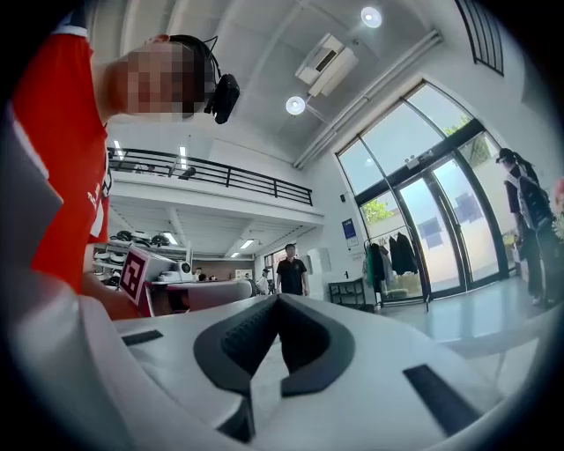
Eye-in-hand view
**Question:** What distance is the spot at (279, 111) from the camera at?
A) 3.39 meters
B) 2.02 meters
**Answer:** A)

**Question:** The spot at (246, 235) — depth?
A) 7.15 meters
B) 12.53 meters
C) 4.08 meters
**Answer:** C)

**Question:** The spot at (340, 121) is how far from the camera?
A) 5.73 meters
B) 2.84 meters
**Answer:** B)

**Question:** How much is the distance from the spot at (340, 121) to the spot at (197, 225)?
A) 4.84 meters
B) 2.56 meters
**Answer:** A)

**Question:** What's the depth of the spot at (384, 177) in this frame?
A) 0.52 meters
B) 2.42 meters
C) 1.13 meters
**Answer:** B)

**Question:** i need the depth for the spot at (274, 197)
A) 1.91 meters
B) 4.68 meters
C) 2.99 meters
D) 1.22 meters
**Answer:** C)

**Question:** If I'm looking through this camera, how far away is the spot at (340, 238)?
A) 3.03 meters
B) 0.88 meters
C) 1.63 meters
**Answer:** A)

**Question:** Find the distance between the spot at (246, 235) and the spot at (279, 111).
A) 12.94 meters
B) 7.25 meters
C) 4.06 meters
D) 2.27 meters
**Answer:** C)

